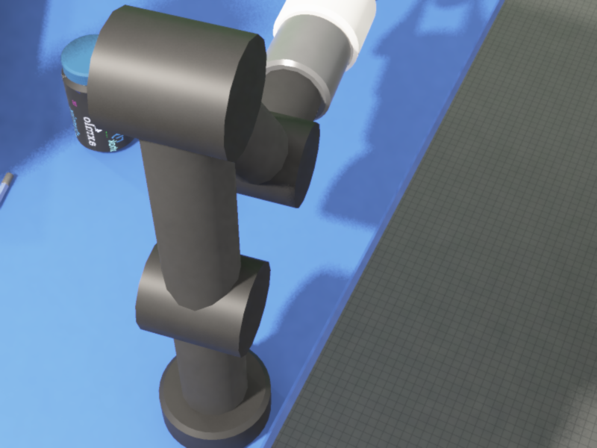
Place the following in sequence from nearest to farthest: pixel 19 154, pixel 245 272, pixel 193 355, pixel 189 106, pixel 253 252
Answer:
pixel 189 106, pixel 245 272, pixel 193 355, pixel 253 252, pixel 19 154

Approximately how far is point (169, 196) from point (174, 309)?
117mm

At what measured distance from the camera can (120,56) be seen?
478mm

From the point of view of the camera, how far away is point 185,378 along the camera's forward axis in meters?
0.718

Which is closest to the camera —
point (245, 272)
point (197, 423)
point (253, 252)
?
point (245, 272)

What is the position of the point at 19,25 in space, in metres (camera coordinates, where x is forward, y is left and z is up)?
(1.072, 0.306, 0.218)

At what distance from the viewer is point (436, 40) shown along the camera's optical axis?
106.6 centimetres

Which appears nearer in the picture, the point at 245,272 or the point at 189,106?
the point at 189,106

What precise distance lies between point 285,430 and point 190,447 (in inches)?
32.64

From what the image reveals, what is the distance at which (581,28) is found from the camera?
2.179 m

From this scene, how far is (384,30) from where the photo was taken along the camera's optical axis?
1.074m

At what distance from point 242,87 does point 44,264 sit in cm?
44.8

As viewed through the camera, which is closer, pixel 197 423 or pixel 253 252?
pixel 197 423

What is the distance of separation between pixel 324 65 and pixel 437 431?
948 mm

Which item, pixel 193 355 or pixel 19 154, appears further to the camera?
pixel 19 154

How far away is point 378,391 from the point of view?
1617 millimetres

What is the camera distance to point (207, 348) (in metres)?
0.656

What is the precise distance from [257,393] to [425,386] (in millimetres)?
907

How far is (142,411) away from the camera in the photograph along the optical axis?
2.587 ft

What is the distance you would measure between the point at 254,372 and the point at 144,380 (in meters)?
0.099

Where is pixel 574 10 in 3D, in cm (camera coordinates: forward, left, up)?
(221.6, -62.4, 48.3)

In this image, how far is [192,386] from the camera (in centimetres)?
72.0

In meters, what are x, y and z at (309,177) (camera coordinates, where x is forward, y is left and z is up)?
(0.751, -0.008, 0.036)
